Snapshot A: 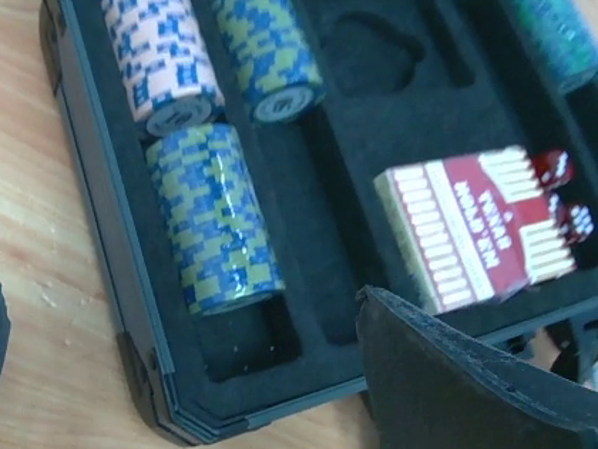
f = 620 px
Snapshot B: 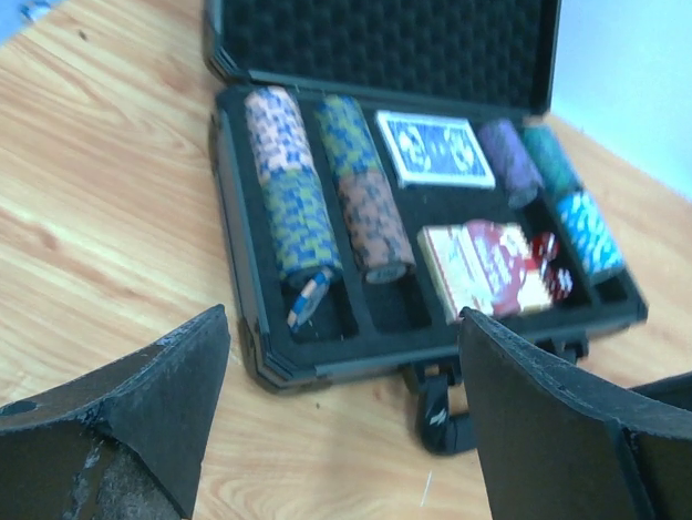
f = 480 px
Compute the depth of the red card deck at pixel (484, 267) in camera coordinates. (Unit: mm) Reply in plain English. About 323 millimeters from the camera.
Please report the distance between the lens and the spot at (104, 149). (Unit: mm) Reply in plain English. Roughly 328 millimeters.
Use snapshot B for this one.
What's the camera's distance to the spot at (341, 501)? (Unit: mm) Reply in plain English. Somewhere near 276 millimeters.
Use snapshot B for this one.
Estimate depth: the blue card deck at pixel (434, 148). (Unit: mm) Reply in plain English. Depth: 377 millimeters.
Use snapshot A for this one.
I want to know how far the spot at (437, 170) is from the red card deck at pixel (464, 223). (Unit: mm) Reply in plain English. That's roughly 26 millimeters.
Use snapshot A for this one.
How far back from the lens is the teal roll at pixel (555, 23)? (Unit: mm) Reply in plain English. I'd say 385 millimeters.
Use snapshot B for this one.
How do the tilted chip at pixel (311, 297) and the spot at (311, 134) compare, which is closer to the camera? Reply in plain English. The tilted chip at pixel (311, 297) is closer.
